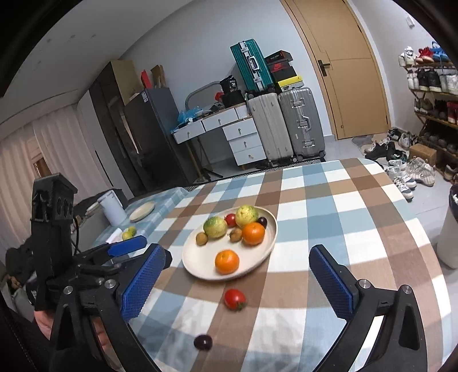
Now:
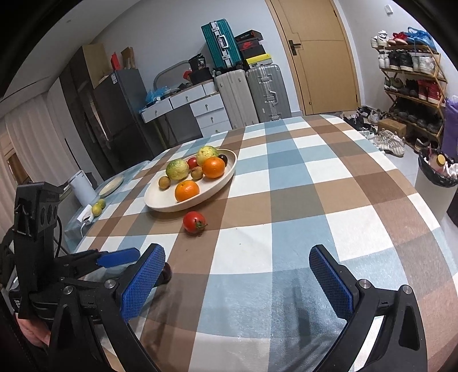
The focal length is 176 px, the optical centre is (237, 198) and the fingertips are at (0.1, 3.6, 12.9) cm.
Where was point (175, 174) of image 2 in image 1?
[213, 233]
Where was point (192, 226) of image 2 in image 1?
[234, 305]
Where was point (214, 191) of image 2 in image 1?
[254, 266]
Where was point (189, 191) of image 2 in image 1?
[229, 265]
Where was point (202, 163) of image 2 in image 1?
[241, 225]
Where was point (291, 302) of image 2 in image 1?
out of view
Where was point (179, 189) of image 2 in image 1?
[219, 261]
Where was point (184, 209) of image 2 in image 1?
[224, 277]
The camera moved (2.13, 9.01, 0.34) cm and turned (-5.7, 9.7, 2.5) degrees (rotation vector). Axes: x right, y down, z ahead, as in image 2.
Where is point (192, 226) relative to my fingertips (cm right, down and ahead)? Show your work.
Same point in image 1: (234, 305)
Lens distortion: too large to triangulate
Depth by eye ≈ 21.6 cm
Right of the camera ≈ -5.6 cm
Down from the camera ≈ 3.6 cm
Offset = (right, down, depth) − fingertips = (-5.6, 3.6, 21.6) − (0.1, 3.6, 12.9) = (-5.7, 0.0, 8.7) cm
Would closing now pinch that exact spot? no
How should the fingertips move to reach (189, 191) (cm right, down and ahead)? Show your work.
Same point in image 1: (229, 265)
Lens distortion: small
Corrected for the turn = (229, 265) rotated by (5.7, -9.7, -2.5) degrees = (202, 248)
Shift in y = 248 − 191 = 57 px
Pixels from centre = 248 − 198 = 50 px
Depth = (focal length × move down − pixels from centre × move ahead) / shift = (176 × 9.01 − 50 × 0.34) / 57 = (1585.76 − 17) / 57 = 1568.76 / 57 = 27.5 cm
Right of the camera ≈ -7.7 cm
Down from the camera ≈ -1.1 cm
Offset = (right, down, depth) − fingertips = (-7.7, -1.1, 27.5) − (0.1, 3.6, 12.9) = (-7.8, -4.7, 14.6) cm
Would closing now pinch that exact spot? no
